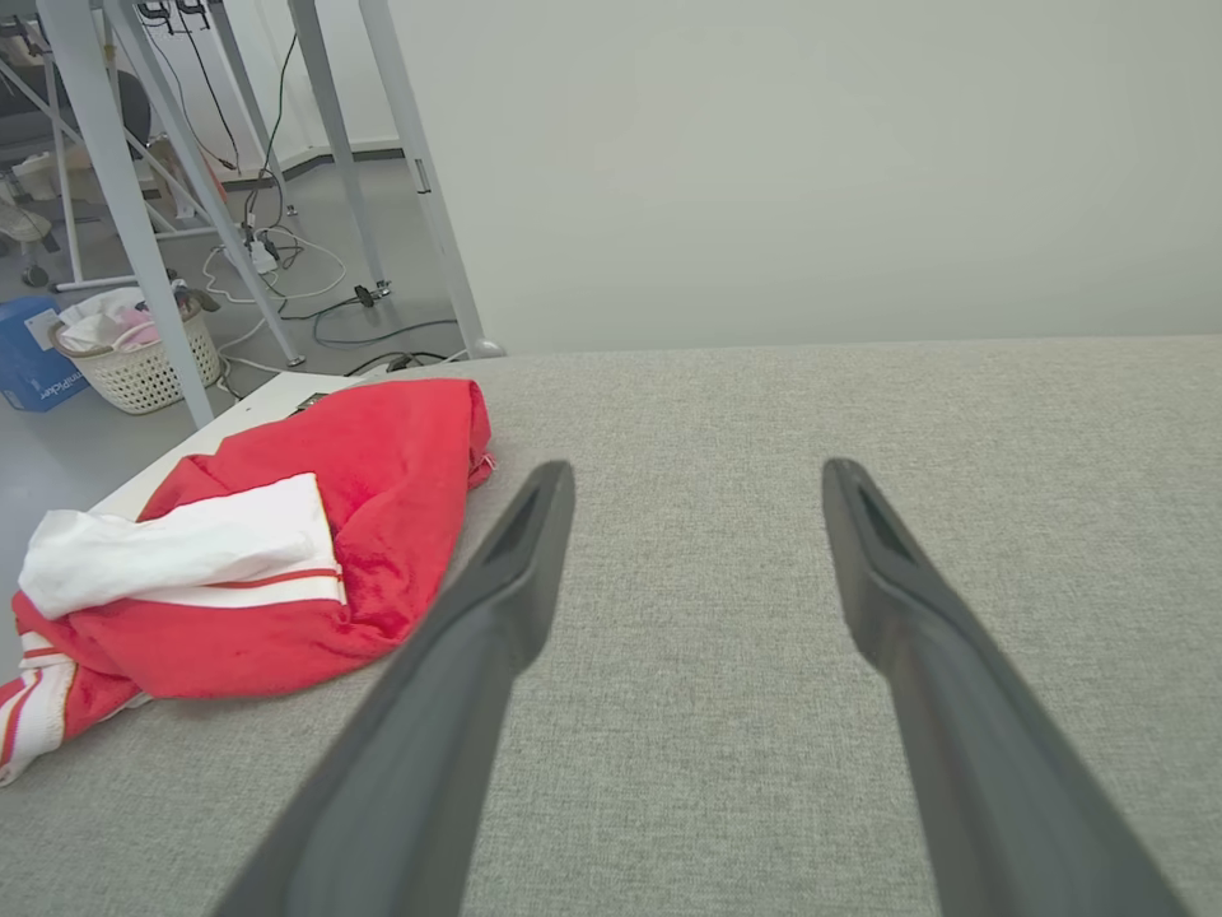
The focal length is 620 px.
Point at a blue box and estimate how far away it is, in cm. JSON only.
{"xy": [36, 373], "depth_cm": 121.2}
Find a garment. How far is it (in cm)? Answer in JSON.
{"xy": [256, 634], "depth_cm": 25.3}
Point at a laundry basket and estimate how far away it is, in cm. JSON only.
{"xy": [131, 377], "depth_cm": 114.0}
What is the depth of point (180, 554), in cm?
25.8
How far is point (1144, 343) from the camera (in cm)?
43.2
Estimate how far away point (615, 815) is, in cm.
20.8
